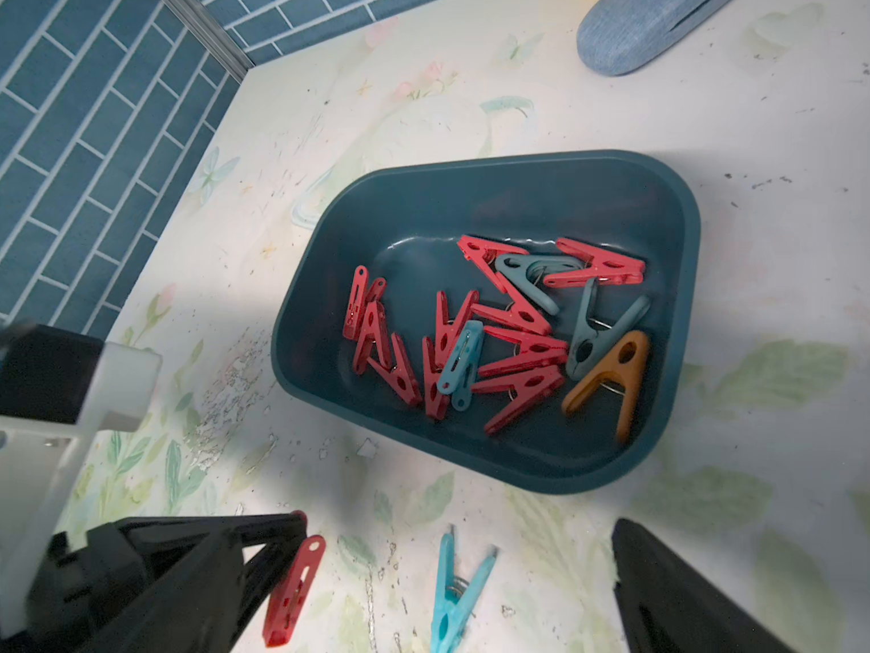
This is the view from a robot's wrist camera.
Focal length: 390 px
How much reach is still needed along the approach axis to get level with the red clip at pixel (534, 385) (centimeters)?
Answer: About 13.3 cm.
What is the projected distance from the fingertips to the light blue oblong case at pixel (659, 1) along the approach direction (centimeters)?
Answer: 26.8 cm in the pointing direction.
Along the gripper's forward direction, how far do the fingertips have left to the blue clothespin at pixel (458, 594) (centimeters)?
Answer: Something like 6.9 cm.
How far to the left or right of where the gripper is pointing is the red clip at pixel (534, 385) (centimeters)?
Answer: It comes to 7.1 cm to the right.
